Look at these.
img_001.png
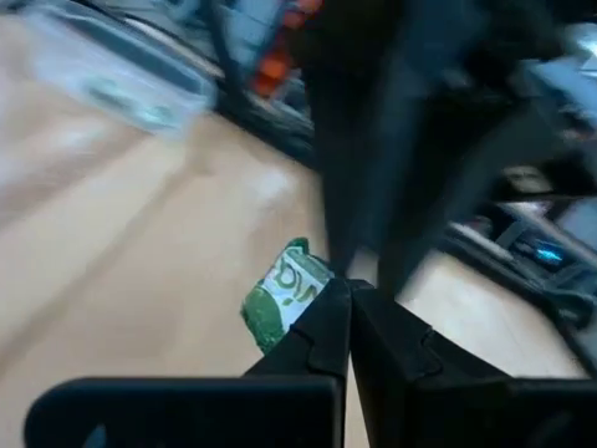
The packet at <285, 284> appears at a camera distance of 11.4 centimeters.
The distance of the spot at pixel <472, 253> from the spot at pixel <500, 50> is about 44.4 centimeters.
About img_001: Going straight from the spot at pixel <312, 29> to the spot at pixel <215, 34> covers 36.5 centimeters.
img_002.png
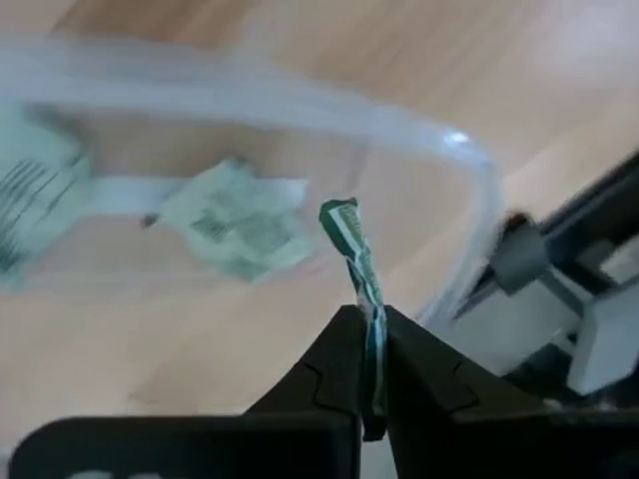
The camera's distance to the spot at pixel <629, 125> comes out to 16.6 centimeters.
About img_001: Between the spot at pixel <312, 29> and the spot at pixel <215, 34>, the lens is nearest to the spot at pixel <312, 29>.
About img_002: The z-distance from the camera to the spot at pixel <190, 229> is 12.6 centimeters.
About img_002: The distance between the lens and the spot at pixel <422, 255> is 17.4 centimeters.
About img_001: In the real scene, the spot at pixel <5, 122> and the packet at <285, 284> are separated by 24.7 centimeters, point to point.
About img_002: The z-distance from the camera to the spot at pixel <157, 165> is 11.1 centimeters.
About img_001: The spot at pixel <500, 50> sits 13.3 centimeters from the camera.
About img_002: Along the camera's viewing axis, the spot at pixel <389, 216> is 15.2 centimeters out.
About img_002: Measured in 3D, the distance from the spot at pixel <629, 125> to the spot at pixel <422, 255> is 9.4 centimeters.
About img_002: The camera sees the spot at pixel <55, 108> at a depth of 9.4 centimeters.
